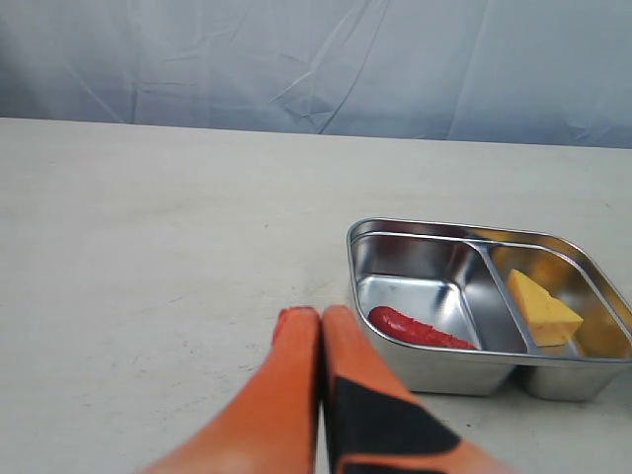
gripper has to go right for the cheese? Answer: yes
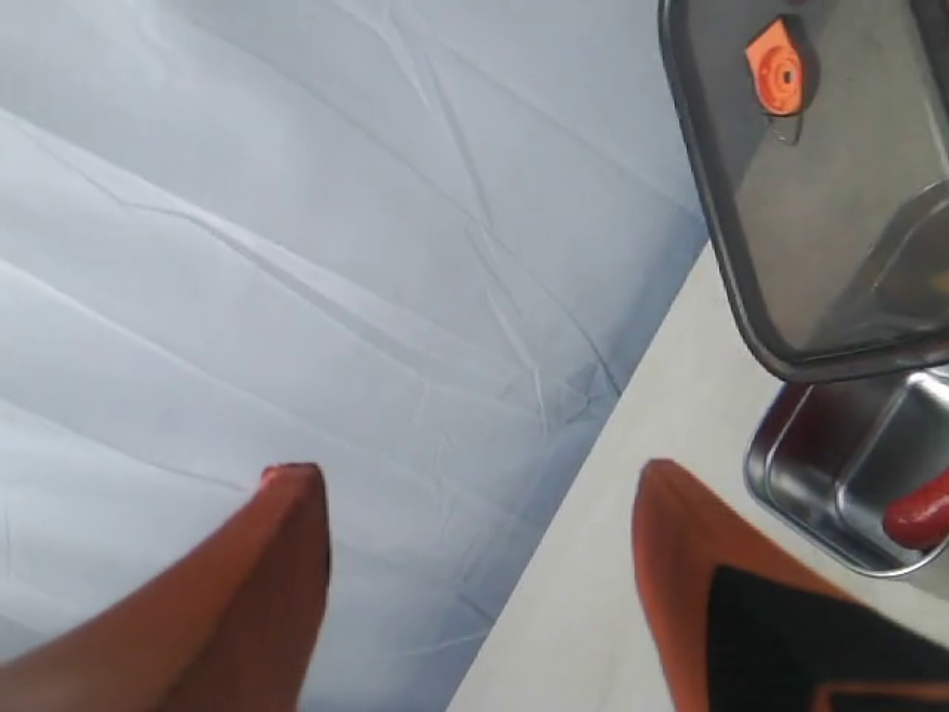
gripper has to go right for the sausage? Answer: yes
